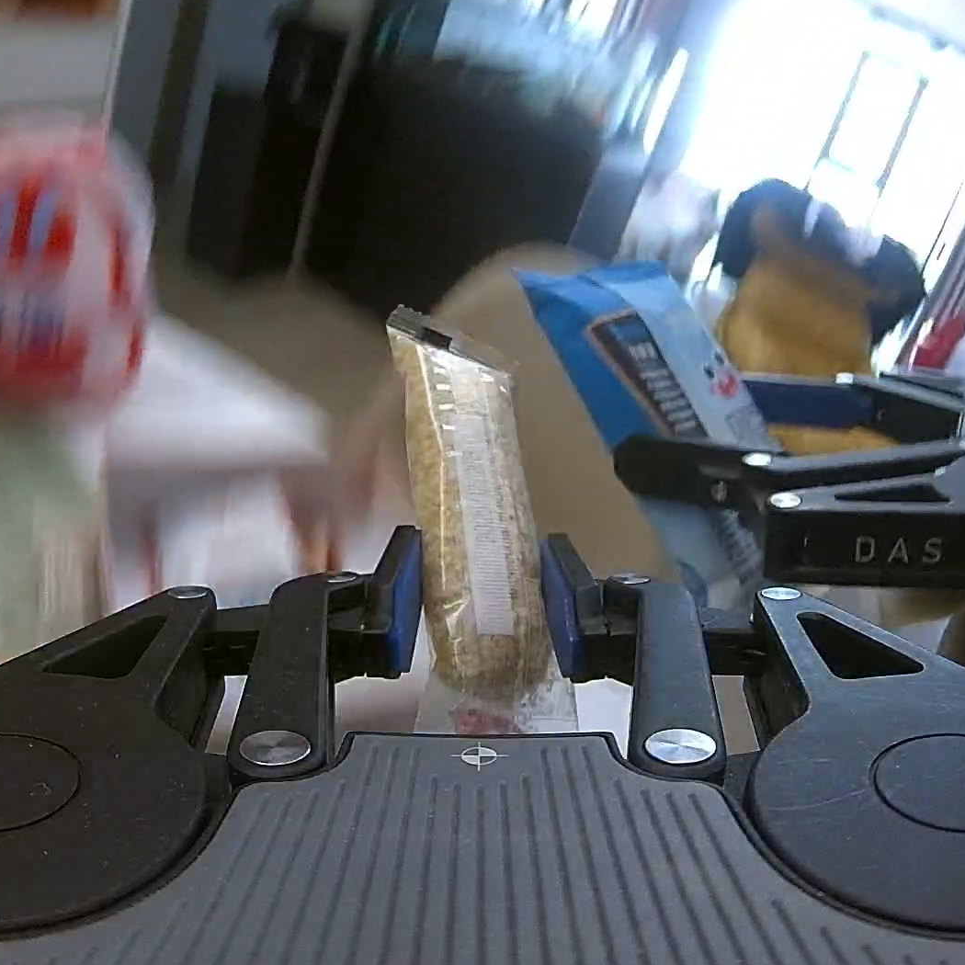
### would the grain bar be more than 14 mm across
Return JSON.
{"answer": true}

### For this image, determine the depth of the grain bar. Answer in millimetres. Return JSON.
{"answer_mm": 146}

